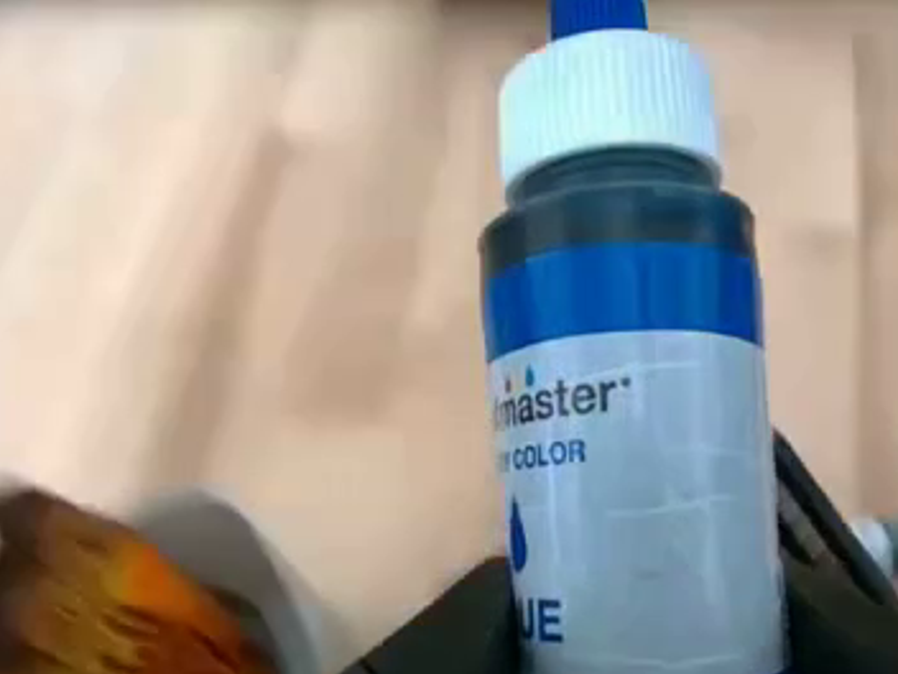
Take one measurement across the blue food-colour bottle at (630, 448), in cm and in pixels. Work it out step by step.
Actual span: about 3.0 cm
Edge pixels: (498, 457), (768, 439)
Span in pixels = sqrt((768 - 498)^2 + (457 - 439)^2) = 271 px
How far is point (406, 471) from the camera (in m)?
0.318
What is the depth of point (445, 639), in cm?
8.1
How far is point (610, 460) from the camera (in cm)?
8.5
